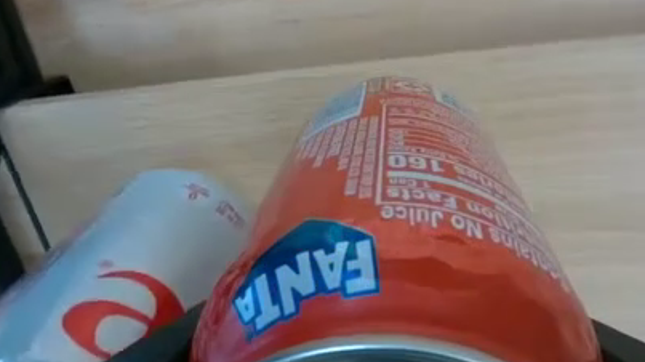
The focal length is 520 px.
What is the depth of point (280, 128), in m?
0.185
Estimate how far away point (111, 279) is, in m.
0.131
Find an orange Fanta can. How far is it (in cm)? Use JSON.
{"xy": [400, 317], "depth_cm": 6.2}
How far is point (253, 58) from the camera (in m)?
0.220
